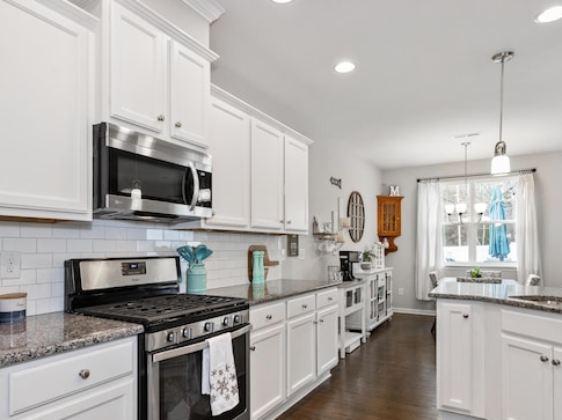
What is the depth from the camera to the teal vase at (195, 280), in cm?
256.8
